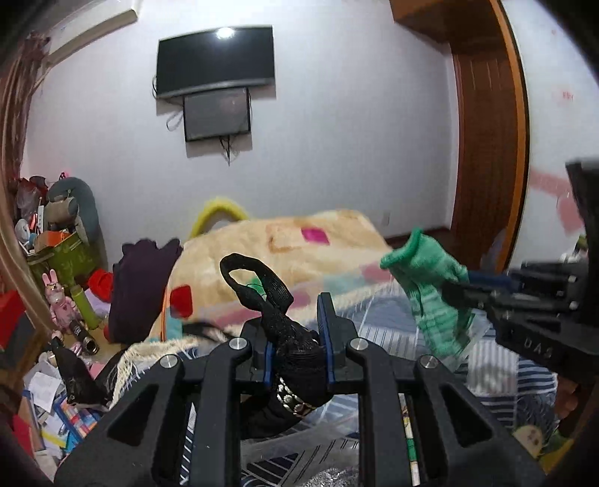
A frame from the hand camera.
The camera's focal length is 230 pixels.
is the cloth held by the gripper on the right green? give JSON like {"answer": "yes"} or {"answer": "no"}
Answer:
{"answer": "yes"}
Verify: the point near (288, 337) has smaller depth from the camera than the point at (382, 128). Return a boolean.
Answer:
True
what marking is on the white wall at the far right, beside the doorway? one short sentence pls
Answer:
There is a faded pink heart shape on the wall.
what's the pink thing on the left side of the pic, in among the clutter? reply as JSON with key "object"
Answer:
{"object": "toy rabbit"}
